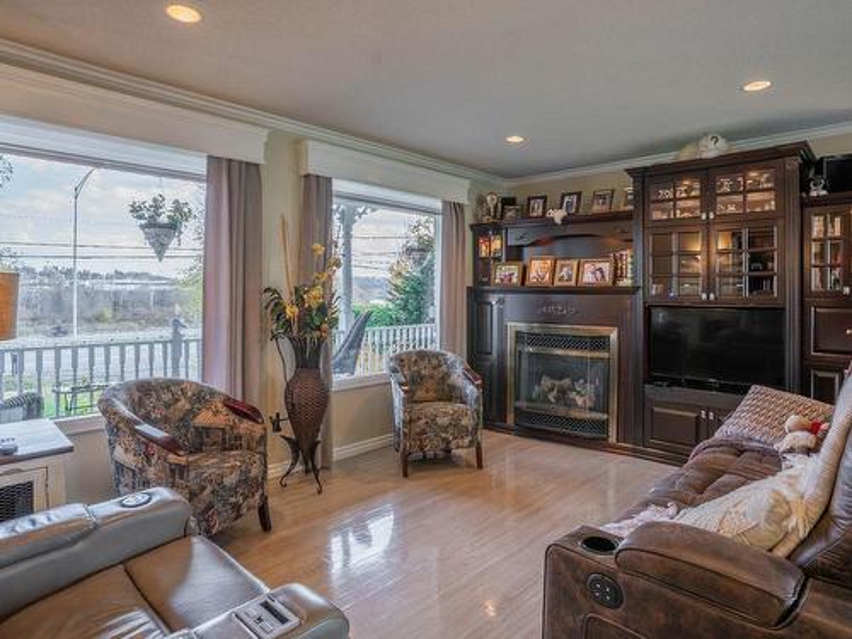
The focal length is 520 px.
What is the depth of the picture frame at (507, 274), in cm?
531.6
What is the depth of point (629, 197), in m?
4.723
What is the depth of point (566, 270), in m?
5.008
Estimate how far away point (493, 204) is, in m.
5.453
